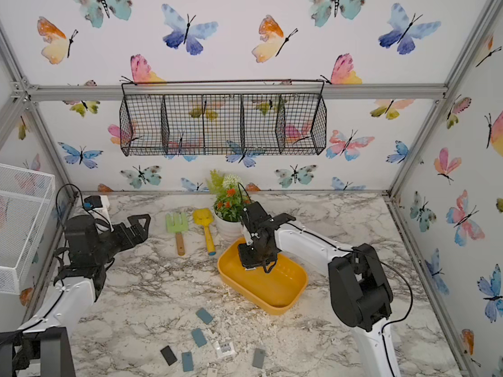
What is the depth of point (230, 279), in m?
0.94
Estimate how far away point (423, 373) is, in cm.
84.2
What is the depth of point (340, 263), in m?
0.59
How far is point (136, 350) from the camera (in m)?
0.88
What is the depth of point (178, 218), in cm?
116.7
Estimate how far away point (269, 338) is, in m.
0.90
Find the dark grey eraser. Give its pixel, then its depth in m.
(168, 355), 0.868 m
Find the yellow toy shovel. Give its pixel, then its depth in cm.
(204, 217), 113.6 cm
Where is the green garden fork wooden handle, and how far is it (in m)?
(177, 224), 1.146 m
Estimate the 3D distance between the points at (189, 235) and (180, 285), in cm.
19.0
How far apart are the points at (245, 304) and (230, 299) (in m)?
0.05
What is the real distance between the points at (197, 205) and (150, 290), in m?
0.36
